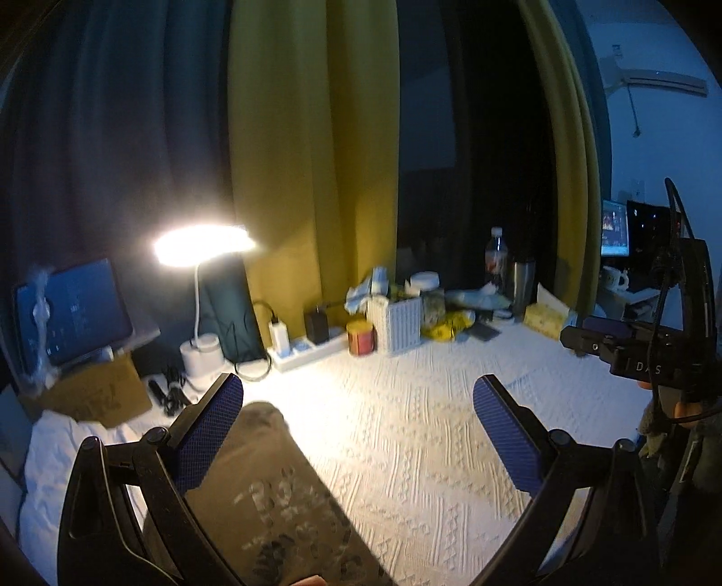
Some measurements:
Quick one: the lamp near x=203, y=246 or the shirt near x=280, y=496, which is farther out from the camera? Reply in plain English.
Answer: The lamp is further away.
The white basket near x=402, y=327: how wide, in centimeters? No need to be exact. Reply in plain English.
Answer: Around 10cm across.
What's the range from the camera to the bed near x=429, y=428, in centimeters? No need to be exact. Reply in plain English.
Answer: It's 37cm away.
